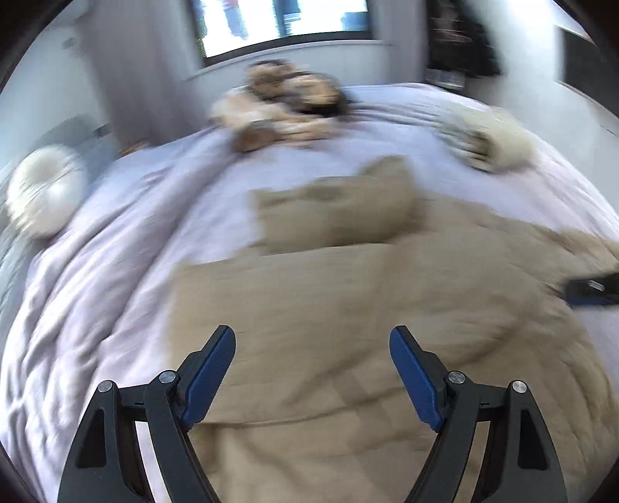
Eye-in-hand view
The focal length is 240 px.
Q: hey which is further back, the spot at [309, 233] or the spot at [396, 84]
Tell me briefly.
A: My answer is the spot at [396, 84].
Q: Say the depth of the spot at [264, 229]. Tell me briefly.
A: 0.295 meters or so.
Q: Pick the nearer of the spot at [442, 181] and the spot at [117, 170]. Tell me briefly.
A: The spot at [442, 181] sits closer.
Q: Depth to the spot at [233, 66], please. Tell me briefly.
A: That's 1.135 meters.
Q: Measure how far the spot at [309, 233] and the spot at [396, 84] are from each other. Tell me briefly.
A: It's about 1.386 meters.
Q: Estimate how far the spot at [233, 66] lies from the spot at [442, 181] in the physical scene. Tell me briefly.
A: 1.583 meters
Q: What is the depth value of the spot at [308, 424]? Tell me briefly.
A: Its depth is about 0.182 meters.
